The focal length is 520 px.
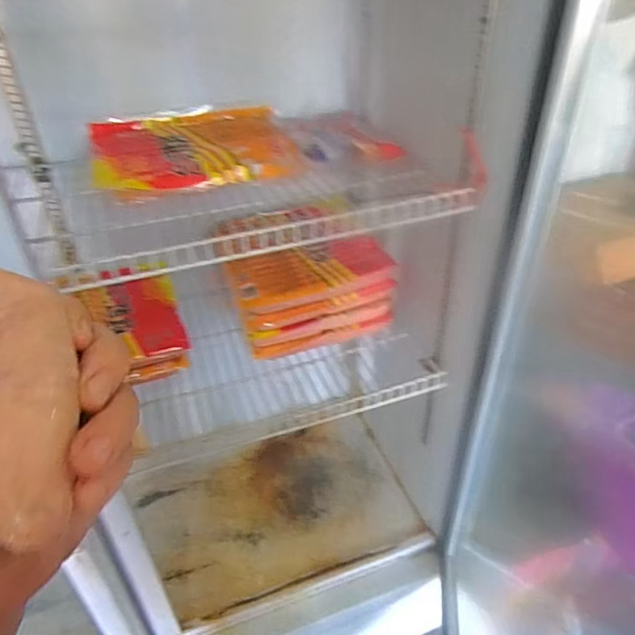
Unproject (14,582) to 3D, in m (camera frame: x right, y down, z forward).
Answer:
(-0.110, 0.096, 0.190)

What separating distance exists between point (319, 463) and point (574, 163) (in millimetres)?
1089

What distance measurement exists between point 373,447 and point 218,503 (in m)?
0.394

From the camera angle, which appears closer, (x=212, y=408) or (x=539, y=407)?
(x=212, y=408)

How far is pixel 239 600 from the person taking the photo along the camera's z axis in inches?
39.66

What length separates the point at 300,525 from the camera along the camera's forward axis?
1.144 meters

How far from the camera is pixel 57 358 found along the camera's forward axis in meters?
0.184

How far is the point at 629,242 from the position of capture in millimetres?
1092

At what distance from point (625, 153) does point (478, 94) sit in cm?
99.3

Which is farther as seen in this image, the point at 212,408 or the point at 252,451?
the point at 252,451

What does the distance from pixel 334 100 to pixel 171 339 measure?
0.536 meters

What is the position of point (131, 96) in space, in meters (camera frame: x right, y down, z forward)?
(-0.309, -0.367, 0.868)

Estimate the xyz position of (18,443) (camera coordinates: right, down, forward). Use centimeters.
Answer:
(-9.2, 3.9, 16.1)

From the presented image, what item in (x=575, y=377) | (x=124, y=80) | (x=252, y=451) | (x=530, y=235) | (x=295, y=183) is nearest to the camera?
(x=530, y=235)

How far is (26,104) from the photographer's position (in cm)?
81.4

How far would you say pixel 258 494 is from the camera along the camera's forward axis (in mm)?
1206

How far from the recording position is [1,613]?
0.195m

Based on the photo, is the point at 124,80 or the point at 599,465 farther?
the point at 599,465

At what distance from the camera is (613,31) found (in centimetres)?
125.3

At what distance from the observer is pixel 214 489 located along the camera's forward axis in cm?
120.9

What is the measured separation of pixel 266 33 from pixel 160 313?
1.666 feet

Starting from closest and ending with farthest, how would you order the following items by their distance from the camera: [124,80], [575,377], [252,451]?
1. [124,80]
2. [575,377]
3. [252,451]
